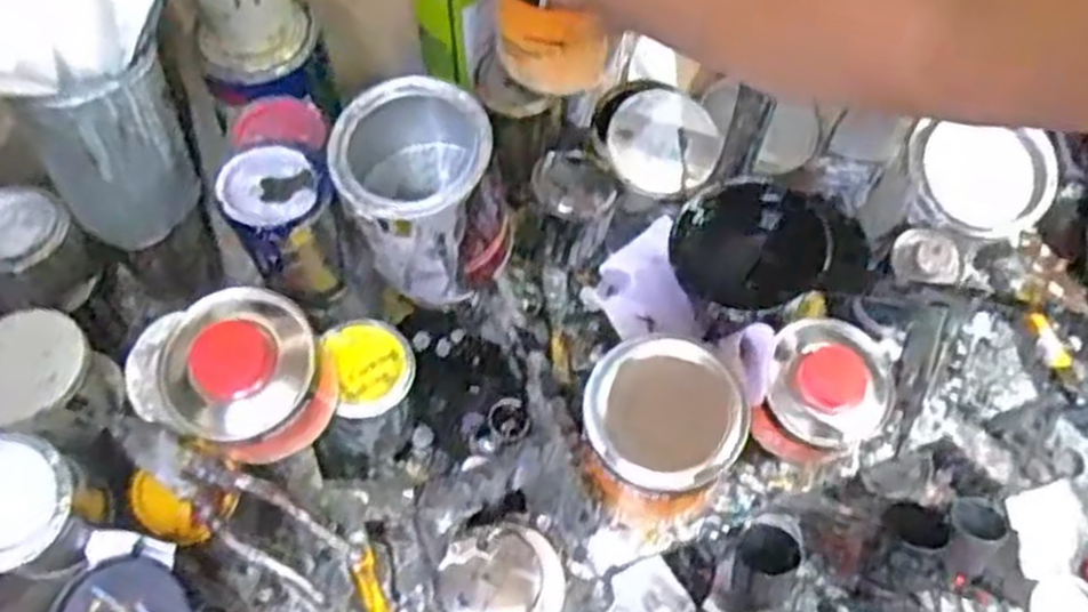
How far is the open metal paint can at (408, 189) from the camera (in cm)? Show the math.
Opposite edges: (424, 76), (425, 306)
True size ≈ 16.2 cm
Size in pixels = sqrt((425 - 424)^2 + (306 - 76)^2) = 230 px
Focal length ≈ 910 px
Distance = focal length * true size / size in pixels = 910 * 16.2 / 230 = 64.1 cm
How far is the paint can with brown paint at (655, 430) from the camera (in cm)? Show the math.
Opposite edges: (662, 335), (662, 523)
True size ≈ 13.7 cm
Size in pixels = 523 - 335 = 188 px
Distance = focal length * true size / size in pixels = 910 * 13.7 / 188 = 66.3 cm
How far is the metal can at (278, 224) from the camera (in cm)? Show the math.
Opposite edges: (260, 145), (317, 305)
True size ≈ 11.9 cm
Size in pixels = sqrt((317 - 260)^2 + (305 - 145)^2) = 170 px
Distance = focal length * true size / size in pixels = 910 * 11.9 / 170 = 63.7 cm
